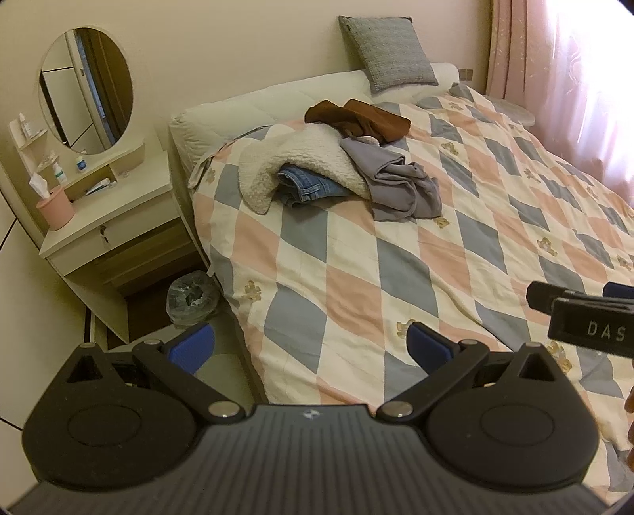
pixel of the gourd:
Not found
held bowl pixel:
Can't see any held bowl
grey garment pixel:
(400, 184)
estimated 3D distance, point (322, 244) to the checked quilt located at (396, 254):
7.1 inches
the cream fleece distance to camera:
26.9 inches
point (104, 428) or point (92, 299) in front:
Point (104, 428)
